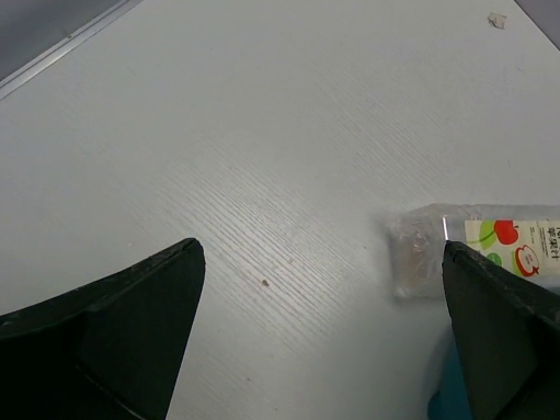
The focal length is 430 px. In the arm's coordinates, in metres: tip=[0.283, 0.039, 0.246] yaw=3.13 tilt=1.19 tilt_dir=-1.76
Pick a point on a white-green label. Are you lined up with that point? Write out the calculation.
White-green label: pixel (528, 249)
Where the gripper would land if lowered straight down: (218, 289)
Gap right in the picture ≈ 0.253 m
Gap up in the picture ≈ 0.037 m
Picture right, in the arm's axes = (cos(yaw), sin(yaw)) = (cos(3.13), sin(3.13)) = (-1.000, 0.012)
Picture up, in the arm's axes = (-sin(yaw), cos(yaw)) = (-0.012, -1.000)
Move = gap right × picture right + gap up × picture up = 0.253 × (-1.000, 0.012) + 0.037 × (-0.012, -1.000) = (-0.253, -0.034) m
Target = tip + move = (0.283, 0.039) + (-0.253, -0.034) = (0.030, 0.005) m
Distance to move = √((-0.253)² + (-0.034)²) = 0.255 m
Lined up (within 0.02 m)? 0.255 ≥ 0.02, so no
